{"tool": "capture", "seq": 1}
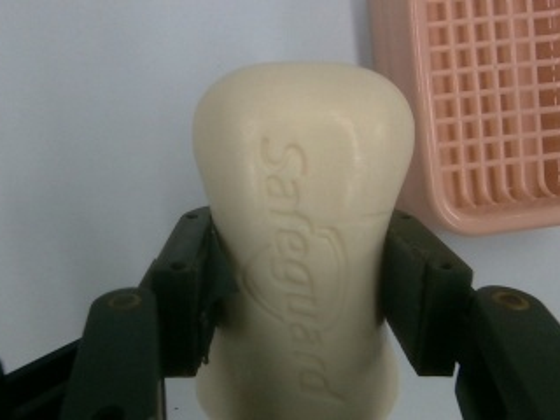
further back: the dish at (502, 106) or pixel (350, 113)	the dish at (502, 106)
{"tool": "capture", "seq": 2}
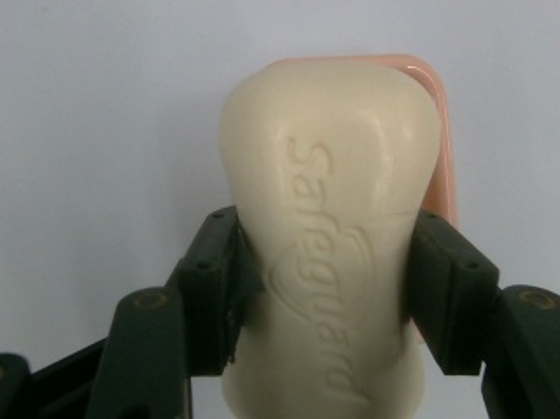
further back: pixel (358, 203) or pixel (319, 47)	pixel (319, 47)
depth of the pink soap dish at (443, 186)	6.9 inches
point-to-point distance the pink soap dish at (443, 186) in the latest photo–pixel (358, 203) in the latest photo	4.4 inches
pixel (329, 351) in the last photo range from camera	3.3 inches
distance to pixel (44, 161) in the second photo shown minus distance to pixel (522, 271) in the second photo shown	-1.7 inches
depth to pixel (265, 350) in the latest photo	3.5 inches
